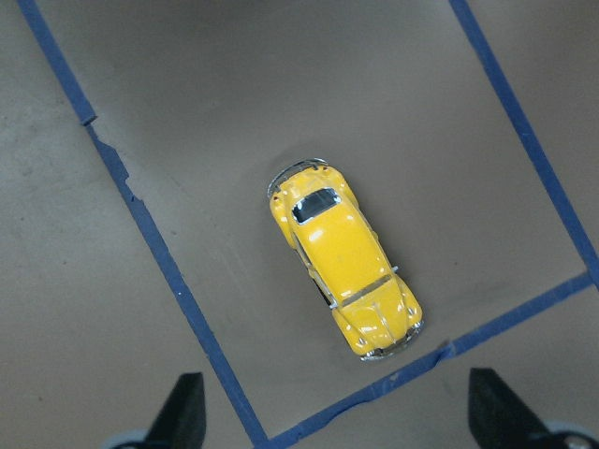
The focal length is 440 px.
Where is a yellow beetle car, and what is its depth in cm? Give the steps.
Pixel: (377, 312)
Edge pixels: (312, 277), (377, 238)
Size in pixels = √((377 − 312)² + (277 − 238)²) = 76 px
True size ≈ 4.3 cm
Distance from the camera = focal length × true size / size in pixels = 440 × 4.3 / 76 = 24.9 cm
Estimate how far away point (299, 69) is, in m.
0.272
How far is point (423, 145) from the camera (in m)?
0.273
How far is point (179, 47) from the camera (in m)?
0.271
